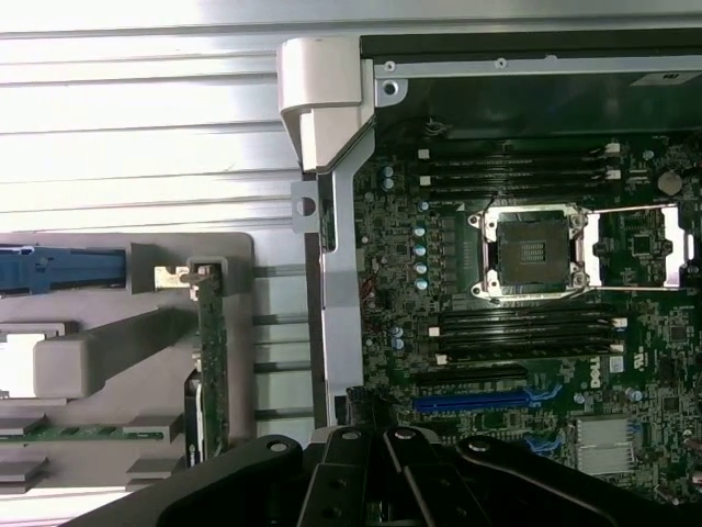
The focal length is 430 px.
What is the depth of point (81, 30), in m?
0.348
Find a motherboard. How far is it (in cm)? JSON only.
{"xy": [530, 269], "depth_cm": 34.3}
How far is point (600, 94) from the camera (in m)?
0.246
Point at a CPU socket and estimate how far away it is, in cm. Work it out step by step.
Pixel: (532, 242)
Opposite edges: (481, 254), (582, 251)
Span in pixels = sqrt((582 - 481)**2 + (254 - 251)**2) = 101 px
Actual span ~ 8.2 cm
Depth = focal length * actual span / span in pixels = 430 * 8.2 / 101 = 34.9 cm
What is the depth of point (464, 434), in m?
0.348
